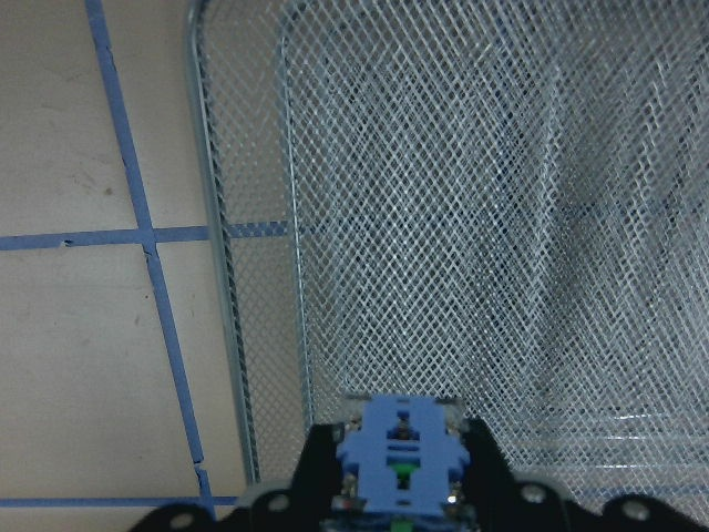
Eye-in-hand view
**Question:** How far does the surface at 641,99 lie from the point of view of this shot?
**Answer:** ~29 centimeters

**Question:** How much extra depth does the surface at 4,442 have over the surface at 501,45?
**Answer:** ~14 centimeters

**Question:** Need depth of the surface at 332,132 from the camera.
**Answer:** ~32 centimeters

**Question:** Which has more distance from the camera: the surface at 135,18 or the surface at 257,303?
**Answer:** the surface at 257,303

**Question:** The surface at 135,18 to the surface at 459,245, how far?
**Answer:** ~24 centimeters

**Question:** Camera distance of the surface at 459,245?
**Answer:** ~33 centimeters

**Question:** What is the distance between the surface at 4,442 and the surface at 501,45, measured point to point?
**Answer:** ~48 centimeters

